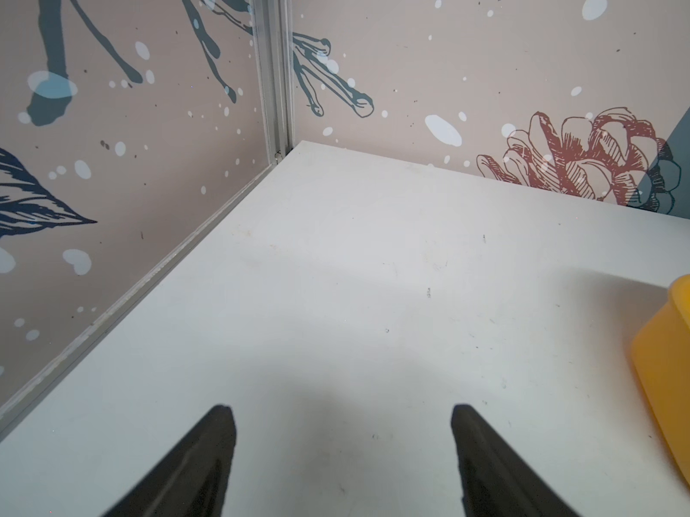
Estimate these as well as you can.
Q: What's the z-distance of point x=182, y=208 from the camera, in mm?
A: 348 millimeters
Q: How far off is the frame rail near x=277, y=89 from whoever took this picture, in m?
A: 0.430 meters
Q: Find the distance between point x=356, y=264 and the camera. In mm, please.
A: 296 millimeters
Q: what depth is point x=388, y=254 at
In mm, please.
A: 308 millimeters
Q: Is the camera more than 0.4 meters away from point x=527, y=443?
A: no
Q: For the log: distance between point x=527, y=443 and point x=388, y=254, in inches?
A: 7.1 inches
